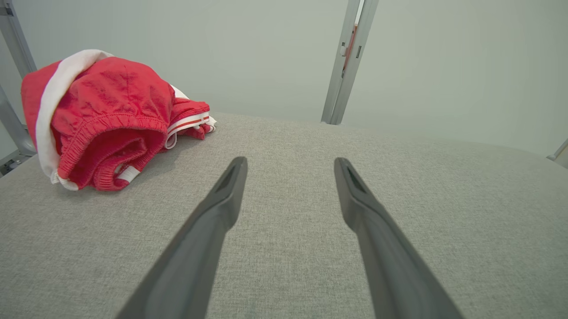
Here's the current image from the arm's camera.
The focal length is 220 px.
Q1. Could you check which is nearer to the camera, the spot at (53, 41) or the spot at (367, 196)?
A1. spot at (367, 196)

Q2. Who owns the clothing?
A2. The photo can't tell.

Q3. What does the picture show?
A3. A gripper's two fingers are over a grey surface with a crumpled red and white garment on the left.

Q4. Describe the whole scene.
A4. A bunched-up red and white garment with an elastic waistband and a drawstring lies at the left on a grey fabric-like surface. Two dark grey gripper fingers reach in from the bottom of the view. Behind the surface are a pale wall and metal frame posts.

Q5. Is it more than 1.2 m from the camera to the spot at (318, 121)?
A5. No

Q6. Checking: how far is the spot at (212, 200) from my camera right now in m? Digits only.
A6. 0.077

Q7. Looking at this photo, what's the depth of the gathered elastic waistband at pixel (111, 121) in m? Digits only.
A7. 0.202

